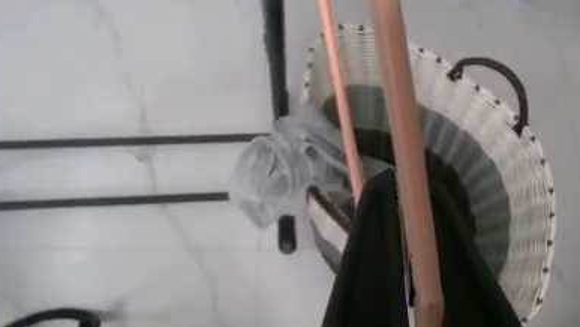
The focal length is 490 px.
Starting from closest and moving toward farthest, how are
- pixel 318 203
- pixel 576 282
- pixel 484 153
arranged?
pixel 318 203
pixel 484 153
pixel 576 282

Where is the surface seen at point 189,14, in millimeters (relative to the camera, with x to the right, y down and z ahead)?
(-254, -384, 1323)

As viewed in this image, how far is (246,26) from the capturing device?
1.312 m

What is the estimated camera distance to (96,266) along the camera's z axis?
1.104 m

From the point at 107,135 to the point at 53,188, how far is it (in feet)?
0.543

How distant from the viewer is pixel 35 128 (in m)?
1.216

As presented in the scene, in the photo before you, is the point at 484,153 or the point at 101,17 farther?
the point at 101,17

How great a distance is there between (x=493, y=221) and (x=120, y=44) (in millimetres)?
990

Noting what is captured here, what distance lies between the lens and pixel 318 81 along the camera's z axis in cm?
79.9

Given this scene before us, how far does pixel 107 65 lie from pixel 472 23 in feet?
3.162

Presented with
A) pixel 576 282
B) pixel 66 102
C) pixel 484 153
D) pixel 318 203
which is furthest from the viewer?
pixel 66 102

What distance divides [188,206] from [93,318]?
11.98 inches

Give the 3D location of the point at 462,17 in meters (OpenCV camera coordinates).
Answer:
(0.479, -0.409, 1.323)

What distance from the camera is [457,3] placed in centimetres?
133.9

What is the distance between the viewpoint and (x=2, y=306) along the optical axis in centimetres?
107.8

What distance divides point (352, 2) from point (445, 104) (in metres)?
0.626

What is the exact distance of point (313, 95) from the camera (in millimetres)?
776

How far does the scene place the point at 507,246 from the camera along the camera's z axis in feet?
2.583

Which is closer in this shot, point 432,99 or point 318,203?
point 318,203

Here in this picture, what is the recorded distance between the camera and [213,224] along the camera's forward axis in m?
1.133

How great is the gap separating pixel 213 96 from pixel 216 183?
22.5cm

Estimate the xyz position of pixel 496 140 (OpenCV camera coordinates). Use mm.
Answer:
(342, -40, 770)

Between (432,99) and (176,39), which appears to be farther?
(176,39)
